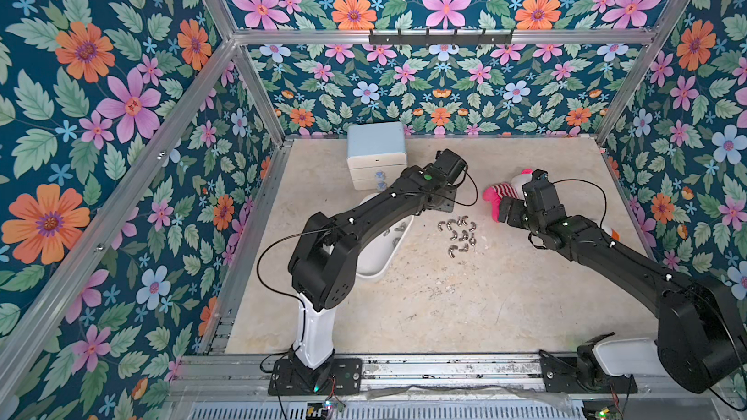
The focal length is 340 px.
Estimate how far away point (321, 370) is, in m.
0.651
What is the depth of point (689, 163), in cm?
86.8
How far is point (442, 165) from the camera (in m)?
0.710
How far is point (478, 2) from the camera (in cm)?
89.0
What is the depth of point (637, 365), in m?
0.554
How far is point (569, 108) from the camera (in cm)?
117.2
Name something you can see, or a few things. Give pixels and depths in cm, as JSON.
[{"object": "black hook rail", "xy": [426, 38], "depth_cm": 93.7}]
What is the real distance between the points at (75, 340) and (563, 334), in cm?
95.5
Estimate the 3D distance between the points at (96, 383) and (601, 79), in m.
1.417
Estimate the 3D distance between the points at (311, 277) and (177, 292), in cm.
49.6
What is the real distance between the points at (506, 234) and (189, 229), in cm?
83.0
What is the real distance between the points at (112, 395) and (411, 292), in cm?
60.6
